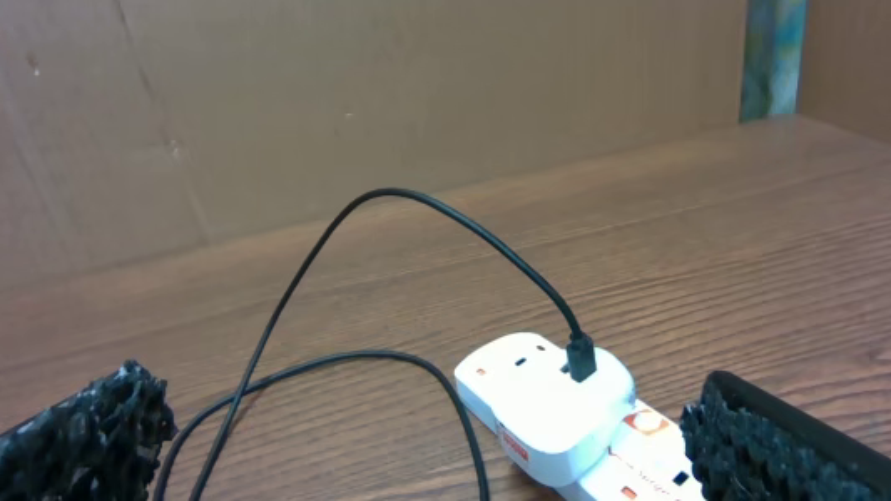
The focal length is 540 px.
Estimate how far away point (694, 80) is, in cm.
65.6
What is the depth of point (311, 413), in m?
0.357
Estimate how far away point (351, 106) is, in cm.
60.1
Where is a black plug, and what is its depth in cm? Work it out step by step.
Pixel: (580, 348)
Opposite edges: (579, 336), (583, 380)
Size in the image = sqrt((583 - 579)^2 + (380 - 336)^2) = 44 px
Real size: about 2.3 cm
Distance from the camera = focal length * real size / size in the image = 540 * 2.3 / 44 = 28.2 cm
